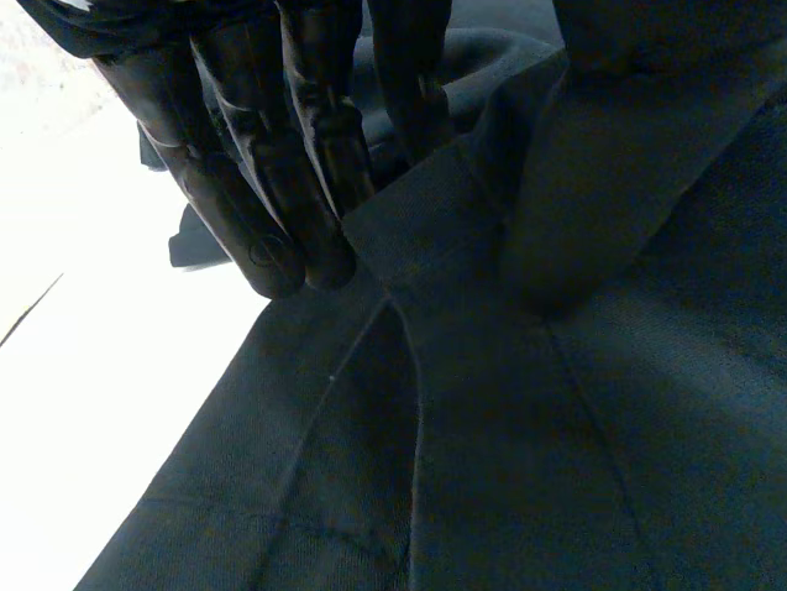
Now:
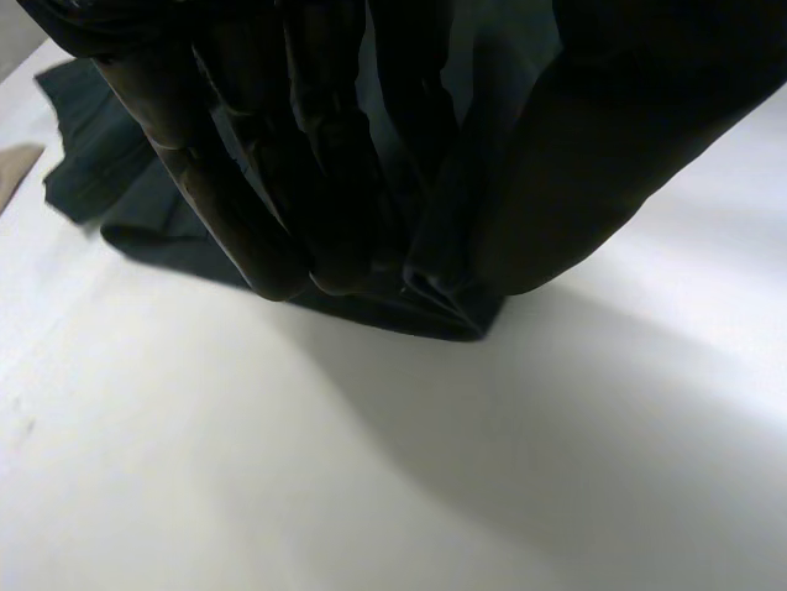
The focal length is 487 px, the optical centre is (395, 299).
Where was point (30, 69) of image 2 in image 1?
[67, 143]
